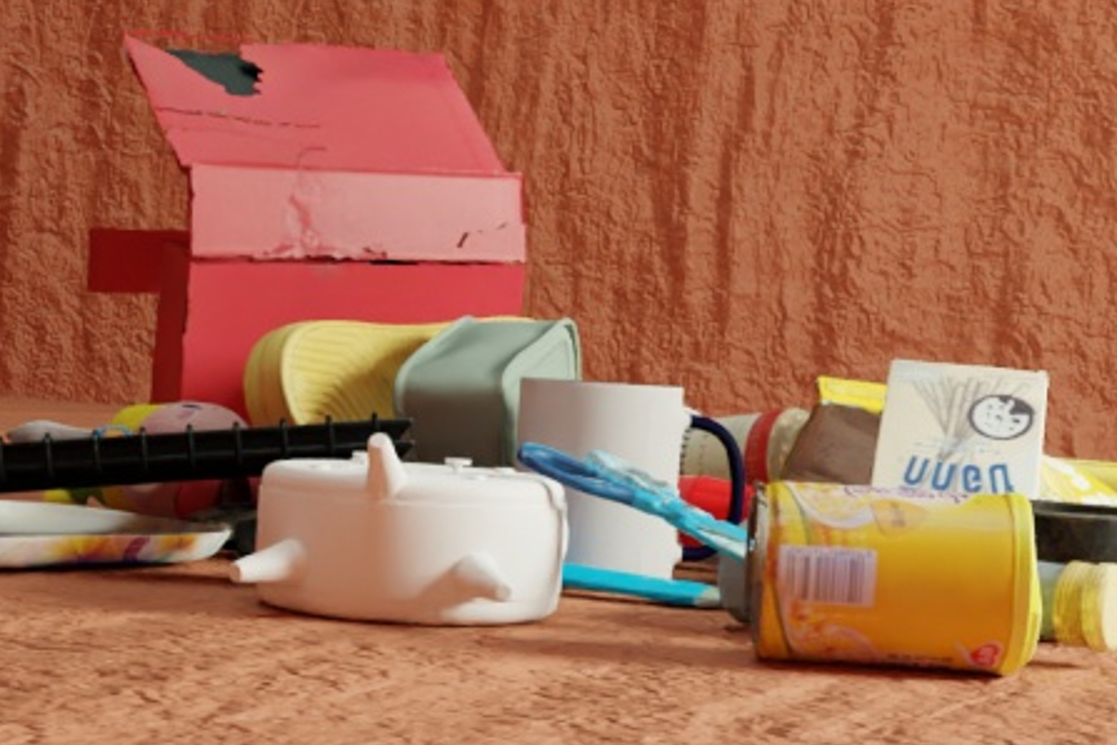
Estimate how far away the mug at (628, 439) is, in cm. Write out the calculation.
Opposite edges: (602, 382), (602, 569)
True span ≈ 9.0 cm
Span in the image = 569 - 382 = 187 px
Focal length ≈ 2290 px
Depth = focal length · true span / span in the image = 2290 · 9.0 / 187 = 110.2 cm
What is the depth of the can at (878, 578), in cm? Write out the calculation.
Opposite edges: (752, 568), (1039, 585)
True span ≈ 10.6 cm
Span in the image = √((1039 - 752)² + (585 - 568)²) = 288 px
Depth = focal length · true span / span in the image = 2290 · 10.6 / 288 = 84.3 cm
